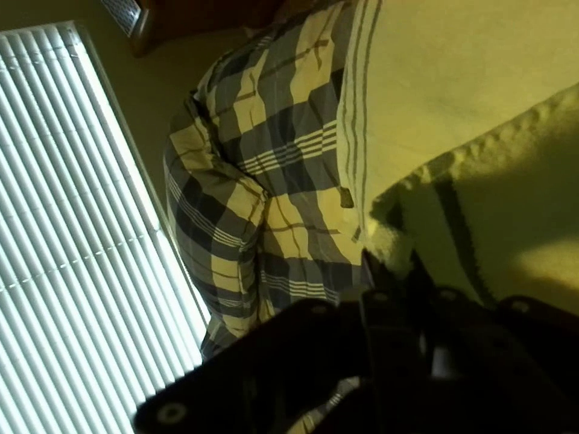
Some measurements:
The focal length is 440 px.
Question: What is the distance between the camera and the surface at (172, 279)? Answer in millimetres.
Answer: 1911 millimetres.

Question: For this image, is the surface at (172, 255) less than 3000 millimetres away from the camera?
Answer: Yes.

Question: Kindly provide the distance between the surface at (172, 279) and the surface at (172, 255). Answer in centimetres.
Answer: 10.5 centimetres.

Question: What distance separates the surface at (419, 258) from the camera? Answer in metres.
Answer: 0.153 metres.

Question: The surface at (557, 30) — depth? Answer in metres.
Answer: 0.276 metres.

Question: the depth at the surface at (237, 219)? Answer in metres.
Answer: 1.060 metres.

